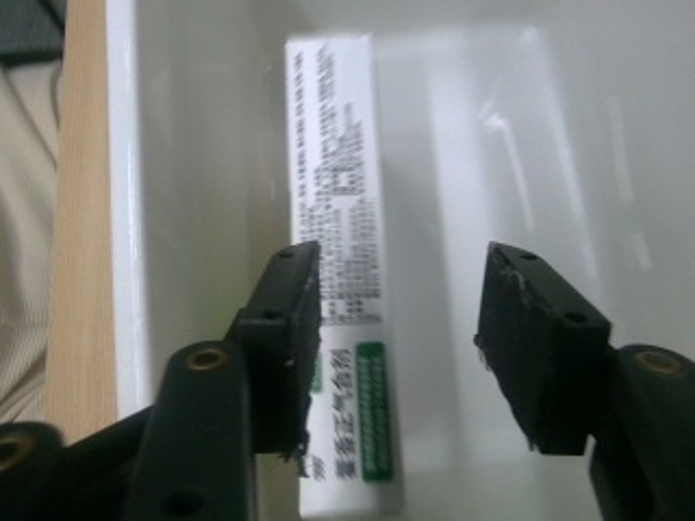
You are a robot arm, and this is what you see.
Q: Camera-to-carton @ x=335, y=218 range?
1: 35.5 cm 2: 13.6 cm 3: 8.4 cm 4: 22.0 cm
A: 2
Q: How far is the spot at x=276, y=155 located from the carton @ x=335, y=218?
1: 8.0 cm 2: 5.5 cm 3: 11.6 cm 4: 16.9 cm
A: 3
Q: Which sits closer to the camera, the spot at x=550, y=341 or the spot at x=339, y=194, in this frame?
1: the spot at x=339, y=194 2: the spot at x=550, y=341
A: 2
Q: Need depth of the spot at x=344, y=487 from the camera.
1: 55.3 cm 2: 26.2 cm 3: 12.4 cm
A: 3
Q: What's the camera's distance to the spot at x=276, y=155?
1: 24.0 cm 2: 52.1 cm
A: 1
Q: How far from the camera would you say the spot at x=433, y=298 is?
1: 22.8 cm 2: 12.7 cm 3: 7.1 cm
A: 1
